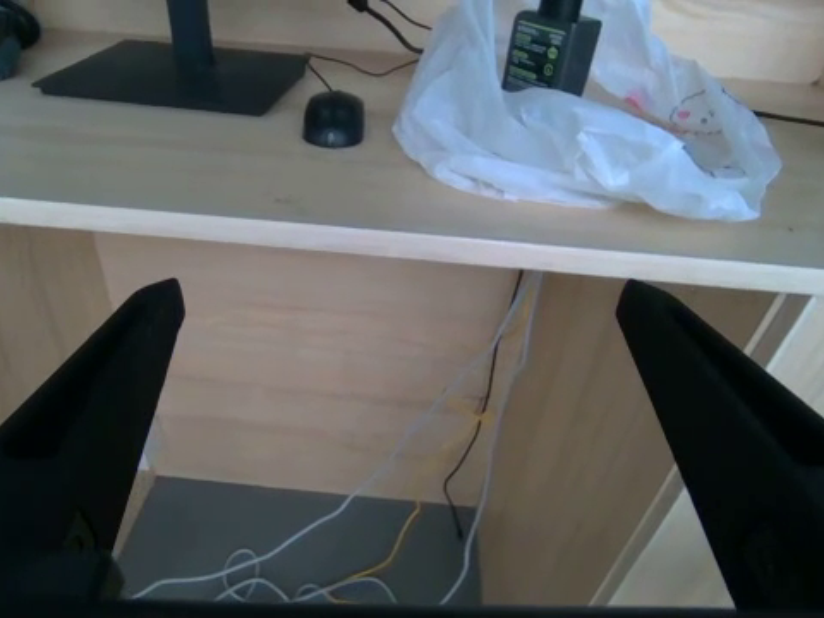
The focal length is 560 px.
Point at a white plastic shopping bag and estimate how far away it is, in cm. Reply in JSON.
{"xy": [663, 145], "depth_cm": 31.8}
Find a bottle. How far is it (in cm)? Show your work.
Pixel: (553, 43)
Edge pixels: (511, 43), (595, 49)
Size in the image = sqrt((595 - 511)**2 + (49 - 43)**2) = 84 px
Actual size ~ 6.5 cm
Depth = focal length * actual size / size in the image = 560 * 6.5 / 84 = 43.3 cm
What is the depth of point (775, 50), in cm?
69.7
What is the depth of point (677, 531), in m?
0.506
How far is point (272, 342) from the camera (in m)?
1.020
